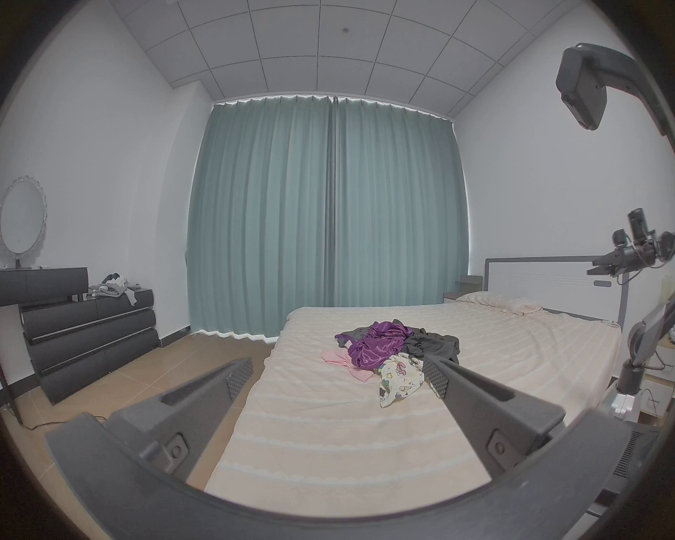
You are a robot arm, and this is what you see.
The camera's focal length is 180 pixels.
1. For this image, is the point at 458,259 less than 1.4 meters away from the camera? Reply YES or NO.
NO.
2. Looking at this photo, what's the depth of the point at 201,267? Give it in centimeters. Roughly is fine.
~168 centimeters.
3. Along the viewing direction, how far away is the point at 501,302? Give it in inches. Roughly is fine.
~45 inches.
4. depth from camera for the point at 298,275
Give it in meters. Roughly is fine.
~1.79 meters.
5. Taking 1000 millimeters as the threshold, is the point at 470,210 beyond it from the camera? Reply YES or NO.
YES.
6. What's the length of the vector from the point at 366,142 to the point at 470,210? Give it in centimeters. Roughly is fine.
~151 centimeters.
